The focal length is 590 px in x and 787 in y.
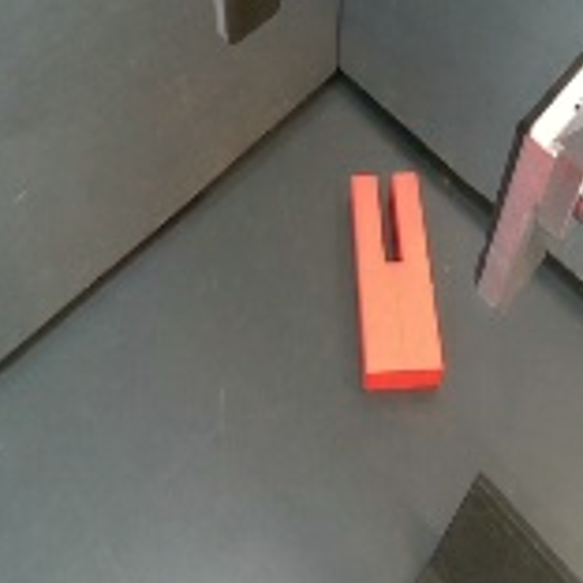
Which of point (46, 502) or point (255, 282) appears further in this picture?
point (255, 282)

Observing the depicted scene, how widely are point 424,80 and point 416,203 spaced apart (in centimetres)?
6.9

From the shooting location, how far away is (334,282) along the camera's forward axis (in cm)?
33.8

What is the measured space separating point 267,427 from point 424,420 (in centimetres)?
8.0

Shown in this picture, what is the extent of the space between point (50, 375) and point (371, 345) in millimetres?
171

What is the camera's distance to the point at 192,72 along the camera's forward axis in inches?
13.83

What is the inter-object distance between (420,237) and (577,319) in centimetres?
9.4

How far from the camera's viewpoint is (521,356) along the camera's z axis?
31.1 cm

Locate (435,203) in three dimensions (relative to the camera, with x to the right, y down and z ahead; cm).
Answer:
(9.0, -4.1, 35.8)

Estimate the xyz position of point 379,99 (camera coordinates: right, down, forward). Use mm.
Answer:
(59, -97, 384)

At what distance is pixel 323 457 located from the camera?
0.29 metres

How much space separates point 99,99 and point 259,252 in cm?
11.1

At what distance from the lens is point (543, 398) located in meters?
0.30

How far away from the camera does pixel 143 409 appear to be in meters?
0.31

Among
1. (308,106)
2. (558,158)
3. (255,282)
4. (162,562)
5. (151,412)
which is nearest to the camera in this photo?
(558,158)

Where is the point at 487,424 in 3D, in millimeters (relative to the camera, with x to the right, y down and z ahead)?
(100, 51, 297)

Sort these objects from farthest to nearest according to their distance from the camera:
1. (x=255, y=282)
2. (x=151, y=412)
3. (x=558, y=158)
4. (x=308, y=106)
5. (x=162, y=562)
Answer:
(x=308, y=106) → (x=255, y=282) → (x=151, y=412) → (x=162, y=562) → (x=558, y=158)

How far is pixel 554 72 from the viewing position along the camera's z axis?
321 mm

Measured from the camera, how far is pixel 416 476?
0.29 m

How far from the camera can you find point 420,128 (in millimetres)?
367

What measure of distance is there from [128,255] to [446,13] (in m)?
0.23

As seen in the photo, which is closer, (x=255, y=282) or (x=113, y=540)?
(x=113, y=540)
